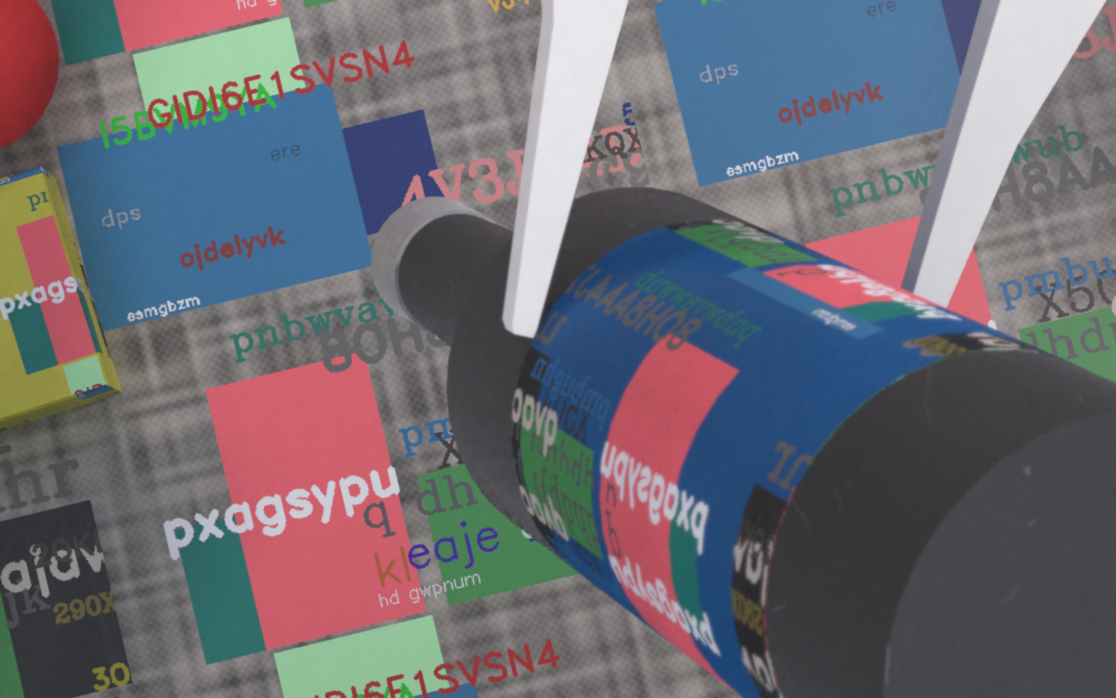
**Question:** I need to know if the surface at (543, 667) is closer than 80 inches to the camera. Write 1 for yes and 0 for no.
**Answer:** 1

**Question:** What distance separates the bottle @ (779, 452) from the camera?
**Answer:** 19.7 inches.

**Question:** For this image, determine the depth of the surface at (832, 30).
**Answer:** 38.2 inches.

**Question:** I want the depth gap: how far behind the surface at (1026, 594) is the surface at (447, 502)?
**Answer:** 19.5 inches.

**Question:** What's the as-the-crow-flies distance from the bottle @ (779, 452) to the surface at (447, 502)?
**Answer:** 18.3 inches.

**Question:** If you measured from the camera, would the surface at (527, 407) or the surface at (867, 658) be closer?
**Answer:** The surface at (867, 658).

